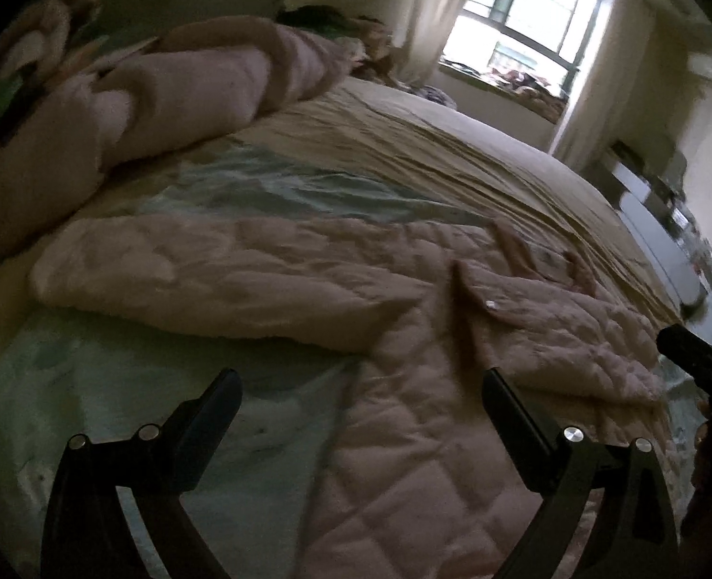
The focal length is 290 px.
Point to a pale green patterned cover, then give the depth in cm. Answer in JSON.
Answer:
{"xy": [121, 407], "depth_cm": 17.1}

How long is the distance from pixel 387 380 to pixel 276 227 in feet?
0.69

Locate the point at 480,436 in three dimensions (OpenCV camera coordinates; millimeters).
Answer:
(100, 119, 201)

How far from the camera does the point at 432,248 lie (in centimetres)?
35.1

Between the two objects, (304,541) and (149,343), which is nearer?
(304,541)

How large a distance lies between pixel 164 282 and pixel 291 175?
29.4 cm

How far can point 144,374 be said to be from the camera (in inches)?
7.82

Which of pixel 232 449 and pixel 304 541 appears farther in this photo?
pixel 232 449

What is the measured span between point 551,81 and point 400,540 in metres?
3.38

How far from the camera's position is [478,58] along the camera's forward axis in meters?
2.09

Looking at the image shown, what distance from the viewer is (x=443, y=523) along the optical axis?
0.468ft

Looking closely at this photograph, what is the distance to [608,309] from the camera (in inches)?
12.68

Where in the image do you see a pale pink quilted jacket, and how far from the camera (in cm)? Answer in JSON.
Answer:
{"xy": [408, 445], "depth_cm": 18.3}

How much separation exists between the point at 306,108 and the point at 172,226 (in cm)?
65.5

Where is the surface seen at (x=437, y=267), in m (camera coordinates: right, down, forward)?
(0.093, -0.026, 0.330)

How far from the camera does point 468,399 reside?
226 millimetres

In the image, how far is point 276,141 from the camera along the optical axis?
0.54m

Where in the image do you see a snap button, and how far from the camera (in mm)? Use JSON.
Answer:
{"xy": [491, 304], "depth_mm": 275}

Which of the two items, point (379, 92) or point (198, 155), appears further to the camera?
point (379, 92)

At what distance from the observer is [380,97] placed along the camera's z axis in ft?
3.43
